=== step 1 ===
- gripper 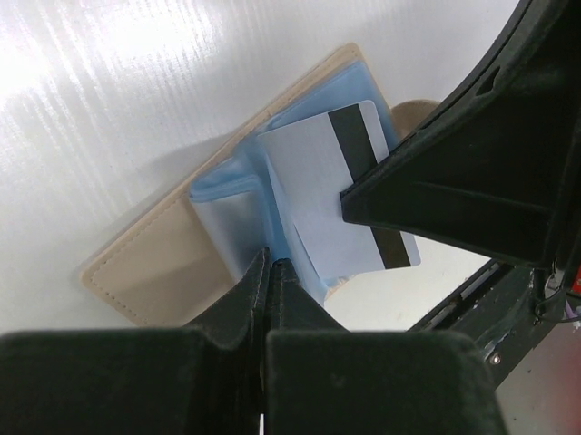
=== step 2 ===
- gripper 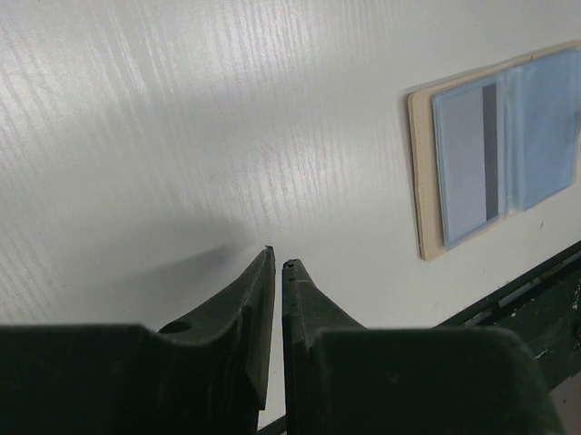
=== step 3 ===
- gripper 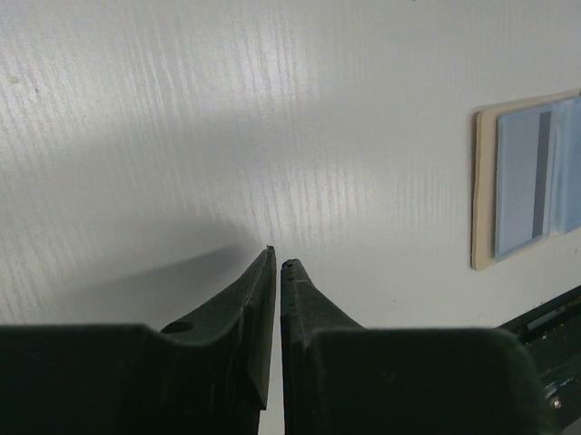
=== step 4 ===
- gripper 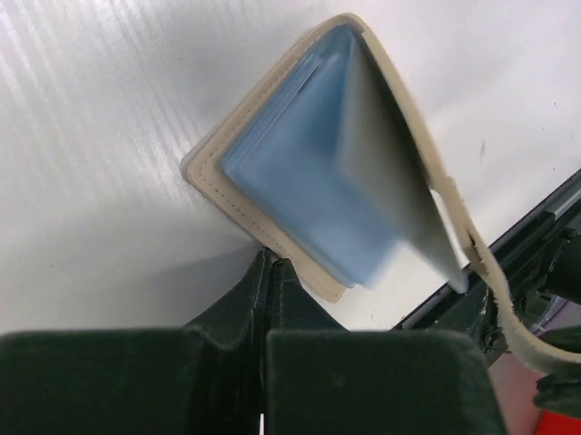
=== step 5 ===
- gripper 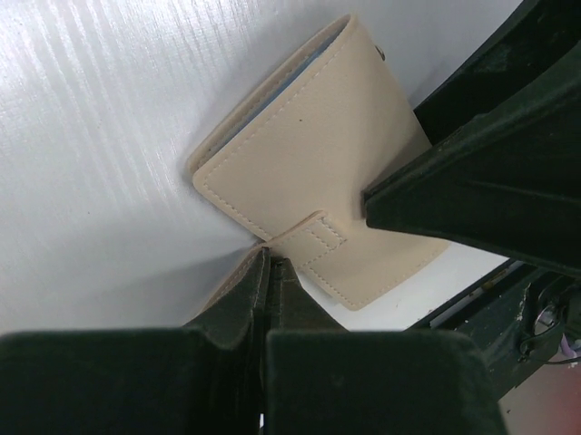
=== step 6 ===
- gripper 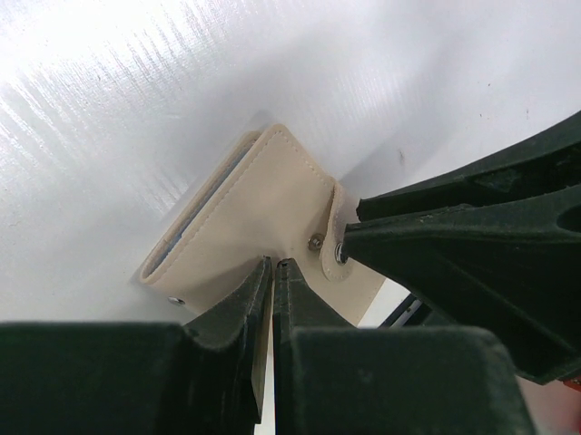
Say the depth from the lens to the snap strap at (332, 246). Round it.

16 cm

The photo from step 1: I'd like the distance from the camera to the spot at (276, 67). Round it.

16 cm

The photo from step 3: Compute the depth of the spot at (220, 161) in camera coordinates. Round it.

15 cm

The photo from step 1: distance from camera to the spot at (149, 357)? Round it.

3 cm

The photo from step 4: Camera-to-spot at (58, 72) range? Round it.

9 cm

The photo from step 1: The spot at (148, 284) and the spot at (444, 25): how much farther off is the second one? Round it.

6 cm

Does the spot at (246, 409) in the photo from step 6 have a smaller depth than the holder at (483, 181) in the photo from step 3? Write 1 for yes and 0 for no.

1

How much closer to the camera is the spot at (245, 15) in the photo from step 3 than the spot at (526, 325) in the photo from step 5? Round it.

15 cm

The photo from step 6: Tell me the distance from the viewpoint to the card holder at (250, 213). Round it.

14 cm

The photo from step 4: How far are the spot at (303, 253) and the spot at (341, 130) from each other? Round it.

5 cm

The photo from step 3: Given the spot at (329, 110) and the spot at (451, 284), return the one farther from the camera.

the spot at (451, 284)

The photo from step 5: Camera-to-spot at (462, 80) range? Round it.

13 cm

